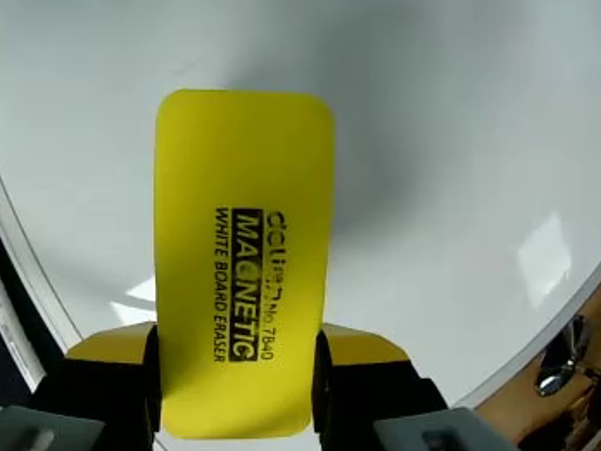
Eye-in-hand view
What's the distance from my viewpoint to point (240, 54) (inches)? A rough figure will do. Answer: roughly 7 inches
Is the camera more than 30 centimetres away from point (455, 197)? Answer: no
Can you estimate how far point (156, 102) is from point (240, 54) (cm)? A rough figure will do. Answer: roughly 5 centimetres
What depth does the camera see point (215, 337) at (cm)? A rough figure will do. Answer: roughly 9 centimetres
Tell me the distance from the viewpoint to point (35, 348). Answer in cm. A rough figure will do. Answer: roughly 17 centimetres
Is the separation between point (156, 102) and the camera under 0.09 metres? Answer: no
